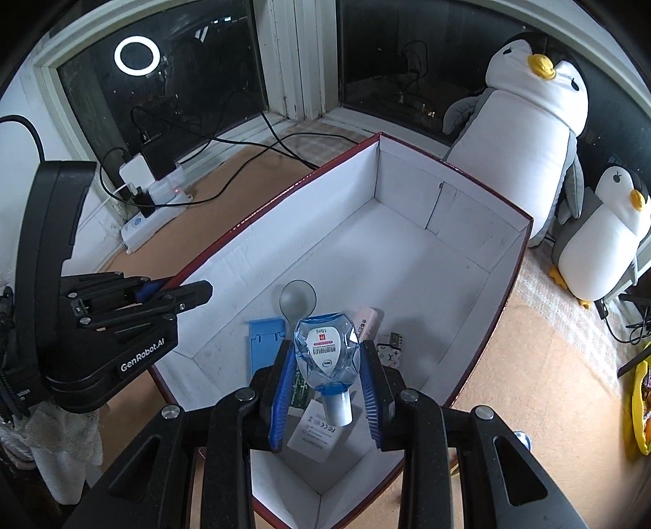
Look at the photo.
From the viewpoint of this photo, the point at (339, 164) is 22.2 cm away.
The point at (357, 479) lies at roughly 13.6 cm from the camera.
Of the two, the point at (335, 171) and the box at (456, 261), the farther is the box at (456, 261).
